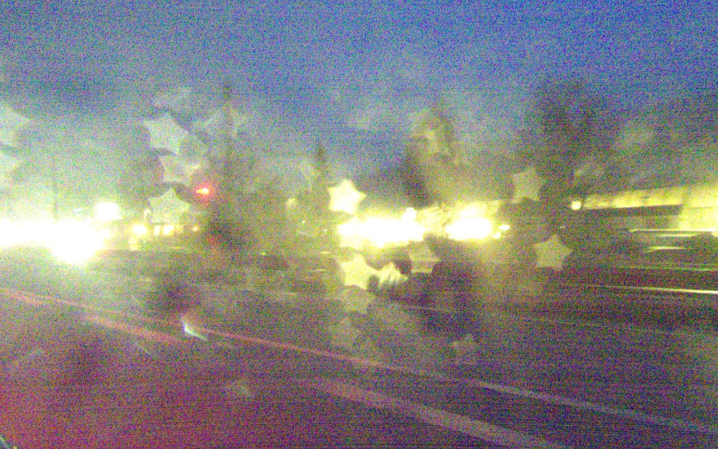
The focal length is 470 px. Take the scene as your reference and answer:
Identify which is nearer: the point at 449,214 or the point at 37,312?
the point at 37,312

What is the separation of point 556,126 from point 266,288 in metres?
43.3

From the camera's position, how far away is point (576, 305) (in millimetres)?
8239

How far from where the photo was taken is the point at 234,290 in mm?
12394

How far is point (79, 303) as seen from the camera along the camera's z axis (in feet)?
33.9

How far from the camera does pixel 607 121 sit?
46.9 m

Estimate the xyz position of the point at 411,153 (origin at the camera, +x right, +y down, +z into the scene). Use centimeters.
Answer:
(583, -754, 5095)

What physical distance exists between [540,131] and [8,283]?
4678 centimetres

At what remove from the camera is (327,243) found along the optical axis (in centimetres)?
6356

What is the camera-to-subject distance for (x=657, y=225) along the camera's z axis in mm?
57292

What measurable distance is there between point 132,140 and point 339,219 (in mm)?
62933

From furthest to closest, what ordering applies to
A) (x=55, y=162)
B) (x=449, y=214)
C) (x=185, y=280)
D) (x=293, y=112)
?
1. (x=55, y=162)
2. (x=449, y=214)
3. (x=185, y=280)
4. (x=293, y=112)

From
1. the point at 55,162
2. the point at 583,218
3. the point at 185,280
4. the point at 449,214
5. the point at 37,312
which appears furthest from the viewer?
the point at 55,162

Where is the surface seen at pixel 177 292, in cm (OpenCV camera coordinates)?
(-457, 167, 1222)

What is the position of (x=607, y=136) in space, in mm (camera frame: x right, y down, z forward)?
(25919, -8928, 47408)

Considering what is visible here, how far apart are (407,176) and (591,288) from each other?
1771 inches

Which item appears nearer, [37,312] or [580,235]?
[37,312]

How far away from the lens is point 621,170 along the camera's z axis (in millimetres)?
45092

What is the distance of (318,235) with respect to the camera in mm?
62291

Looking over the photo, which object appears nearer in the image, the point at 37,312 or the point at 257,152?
the point at 37,312

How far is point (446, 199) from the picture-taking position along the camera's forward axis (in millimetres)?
49284

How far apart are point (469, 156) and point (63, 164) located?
4417 centimetres

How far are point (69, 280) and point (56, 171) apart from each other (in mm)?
44099
